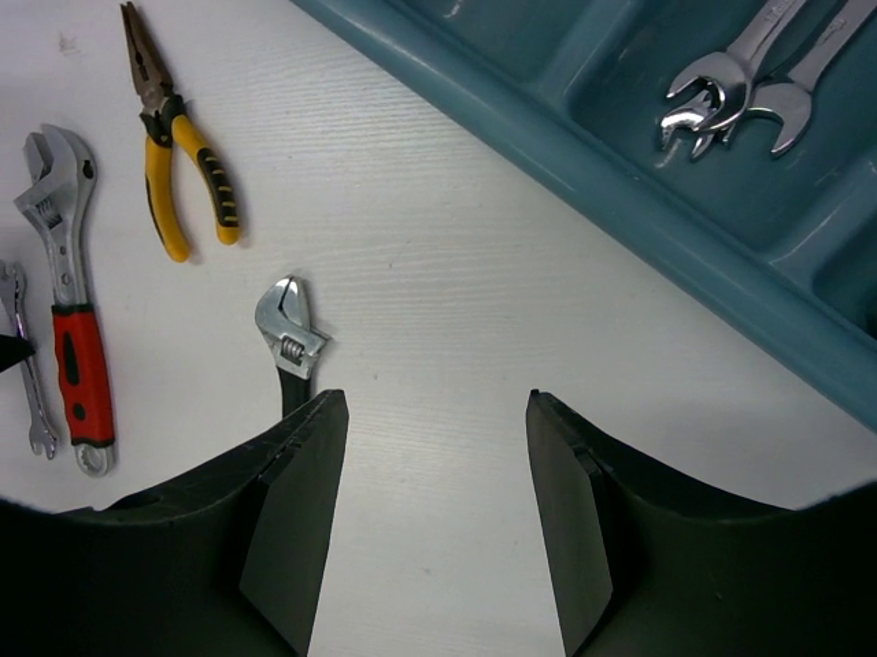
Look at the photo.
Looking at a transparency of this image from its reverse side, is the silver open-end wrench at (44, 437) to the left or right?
right
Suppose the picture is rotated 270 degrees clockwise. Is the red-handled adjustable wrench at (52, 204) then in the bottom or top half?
bottom
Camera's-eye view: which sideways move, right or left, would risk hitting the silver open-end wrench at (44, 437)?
left
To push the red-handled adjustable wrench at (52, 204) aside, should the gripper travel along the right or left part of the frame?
left
